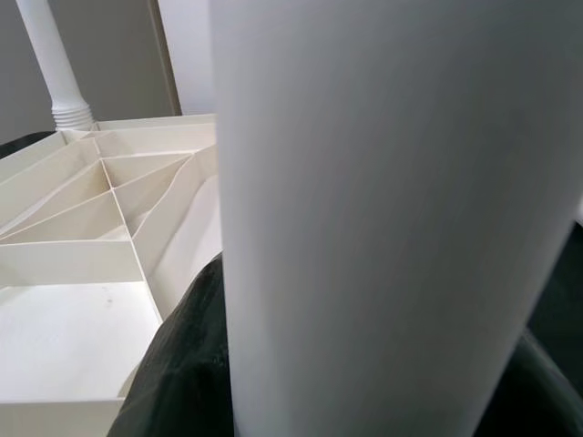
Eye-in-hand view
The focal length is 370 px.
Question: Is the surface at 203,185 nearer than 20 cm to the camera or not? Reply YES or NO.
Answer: NO.

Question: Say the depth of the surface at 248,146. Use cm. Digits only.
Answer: 5.2

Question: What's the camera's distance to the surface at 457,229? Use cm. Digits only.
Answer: 4.8

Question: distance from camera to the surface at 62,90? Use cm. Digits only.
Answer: 50.2

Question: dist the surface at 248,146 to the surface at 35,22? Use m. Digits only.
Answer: 0.599

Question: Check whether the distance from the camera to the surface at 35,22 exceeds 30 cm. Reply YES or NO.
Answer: YES.

